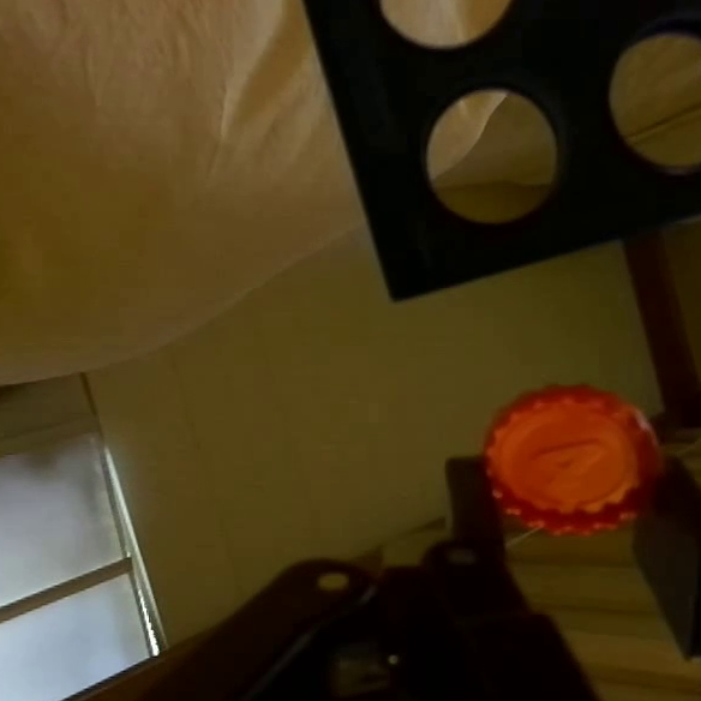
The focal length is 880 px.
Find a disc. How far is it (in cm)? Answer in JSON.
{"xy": [570, 459], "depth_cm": 15.8}
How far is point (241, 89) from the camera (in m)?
0.433
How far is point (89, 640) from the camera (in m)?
1.259
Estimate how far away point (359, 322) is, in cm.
159.7
